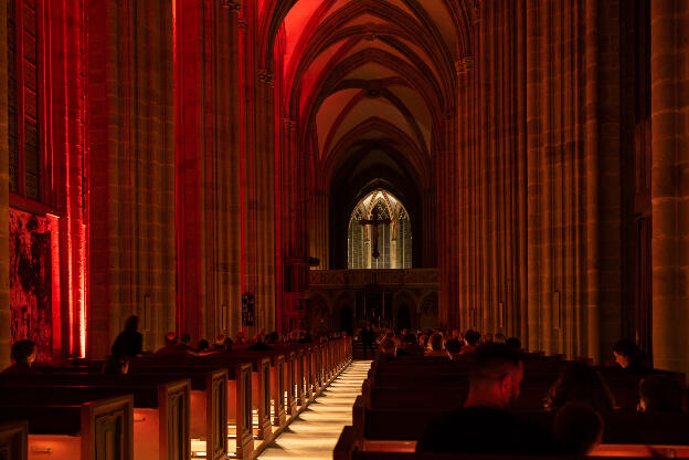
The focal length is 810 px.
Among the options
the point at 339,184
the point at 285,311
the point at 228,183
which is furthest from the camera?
the point at 339,184

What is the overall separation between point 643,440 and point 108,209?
1046 cm

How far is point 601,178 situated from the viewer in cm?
1209

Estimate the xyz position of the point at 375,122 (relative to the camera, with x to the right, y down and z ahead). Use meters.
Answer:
(1.94, -6.63, 49.84)

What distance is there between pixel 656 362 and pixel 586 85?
18.4ft

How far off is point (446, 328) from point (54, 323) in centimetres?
2341

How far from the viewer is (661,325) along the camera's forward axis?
7801 millimetres

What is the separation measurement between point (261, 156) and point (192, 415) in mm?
18702

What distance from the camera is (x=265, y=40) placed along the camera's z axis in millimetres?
27250

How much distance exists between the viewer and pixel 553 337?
1339 centimetres

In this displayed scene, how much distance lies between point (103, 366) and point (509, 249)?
1354 cm

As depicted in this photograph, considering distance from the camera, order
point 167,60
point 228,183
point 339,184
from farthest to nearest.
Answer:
1. point 339,184
2. point 228,183
3. point 167,60

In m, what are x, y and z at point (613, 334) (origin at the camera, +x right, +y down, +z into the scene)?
(3.93, 1.52, 11.83)

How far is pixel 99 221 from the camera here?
43.3 ft

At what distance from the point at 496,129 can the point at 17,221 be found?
1266cm

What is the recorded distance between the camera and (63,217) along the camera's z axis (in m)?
13.1

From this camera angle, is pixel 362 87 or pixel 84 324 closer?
pixel 84 324

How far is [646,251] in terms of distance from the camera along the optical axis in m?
14.4

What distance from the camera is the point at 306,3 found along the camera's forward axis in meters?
32.1

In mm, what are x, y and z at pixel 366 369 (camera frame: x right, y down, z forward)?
(625, 4052, 23484)

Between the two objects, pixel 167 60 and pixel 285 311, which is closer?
pixel 167 60

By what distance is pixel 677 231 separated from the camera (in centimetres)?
780
